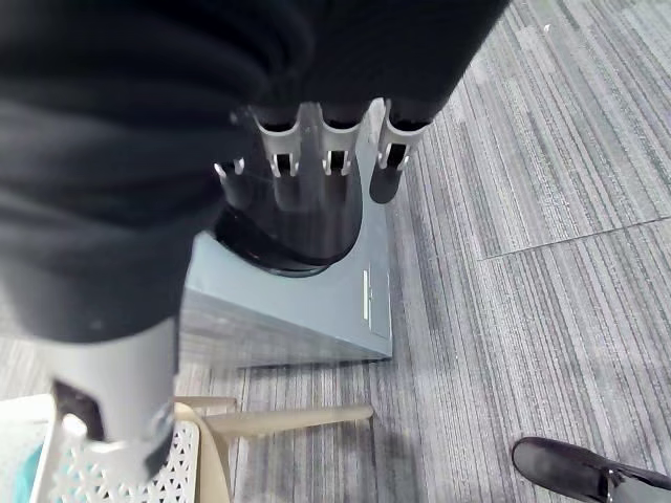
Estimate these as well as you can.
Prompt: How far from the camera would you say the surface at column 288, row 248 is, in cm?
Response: 37.3 cm

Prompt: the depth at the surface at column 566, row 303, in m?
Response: 0.502 m

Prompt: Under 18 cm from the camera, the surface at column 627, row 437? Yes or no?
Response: no

